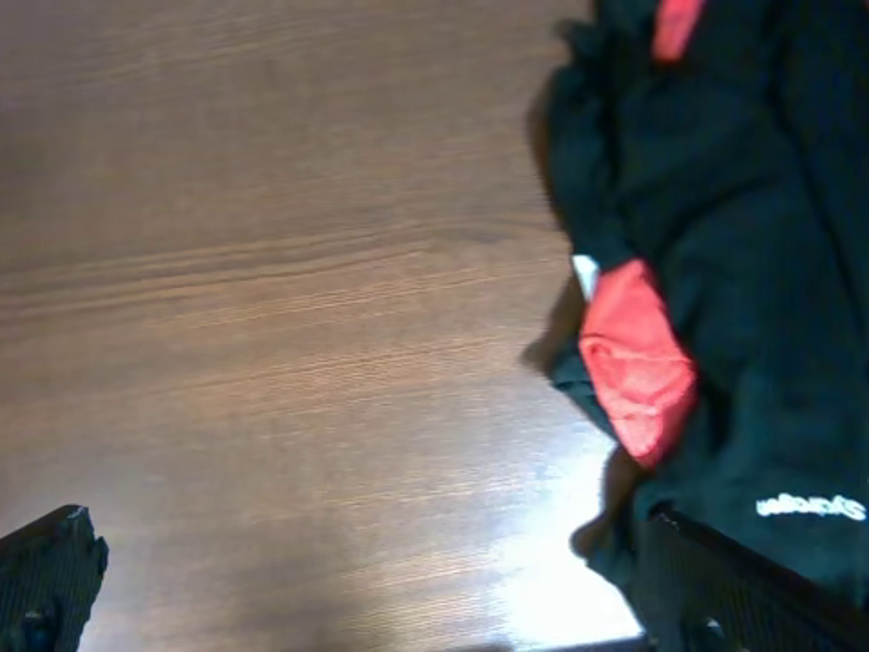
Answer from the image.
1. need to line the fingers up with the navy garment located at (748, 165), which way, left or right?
Right.
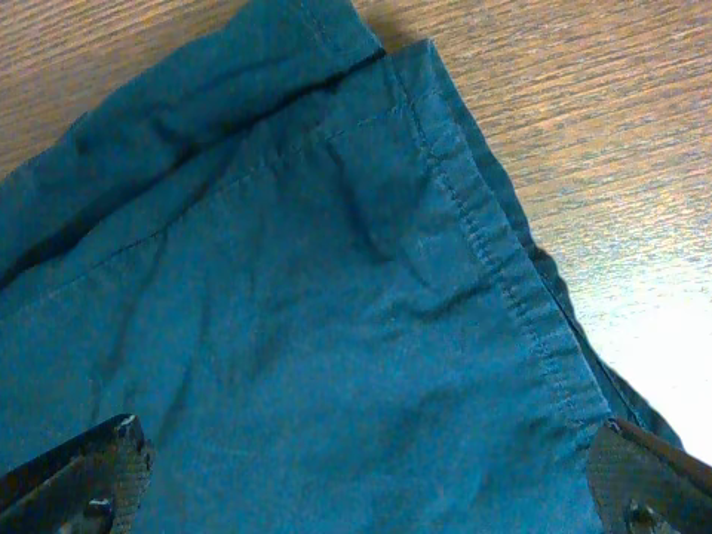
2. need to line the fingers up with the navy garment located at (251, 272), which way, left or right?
Left.
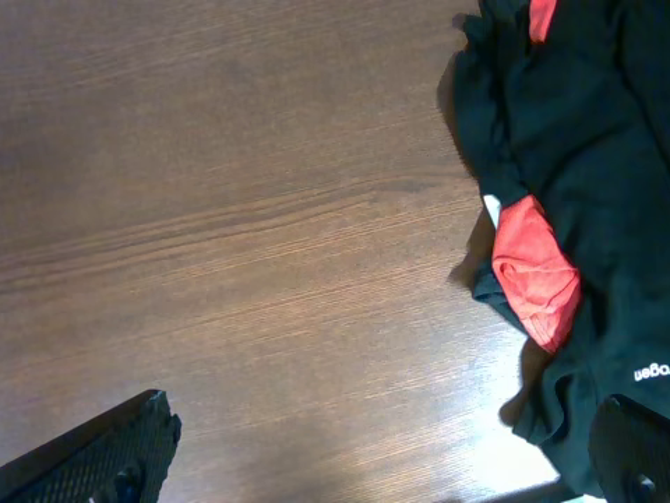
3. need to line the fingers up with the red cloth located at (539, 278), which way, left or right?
Right.
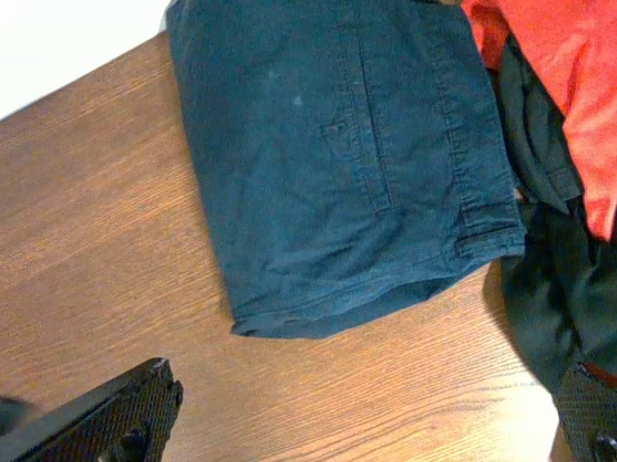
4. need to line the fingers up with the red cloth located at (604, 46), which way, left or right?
Right.
